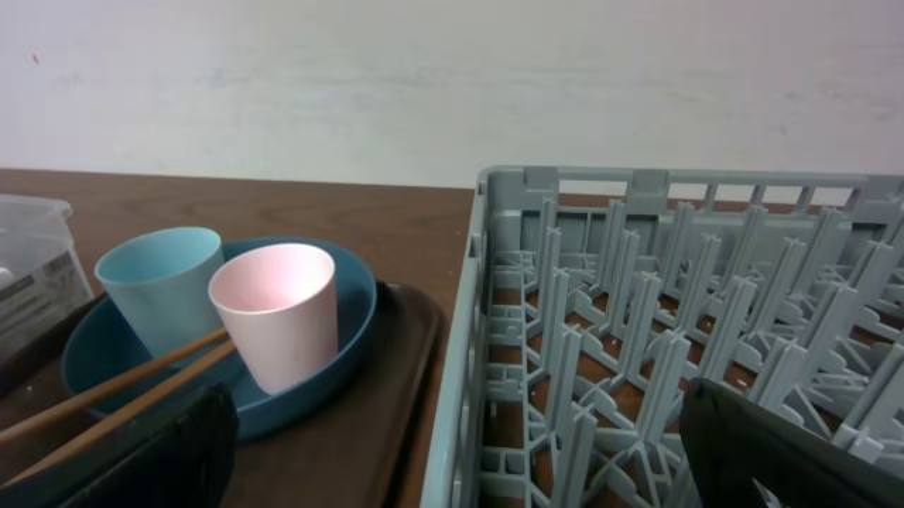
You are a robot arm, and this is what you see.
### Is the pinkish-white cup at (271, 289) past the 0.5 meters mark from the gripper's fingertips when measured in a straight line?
Nope

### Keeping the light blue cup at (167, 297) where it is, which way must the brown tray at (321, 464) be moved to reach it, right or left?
Left

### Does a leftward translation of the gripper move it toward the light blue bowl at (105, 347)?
Yep

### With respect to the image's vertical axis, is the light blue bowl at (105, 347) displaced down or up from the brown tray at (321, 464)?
Up

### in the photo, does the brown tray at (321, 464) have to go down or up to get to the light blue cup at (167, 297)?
Up

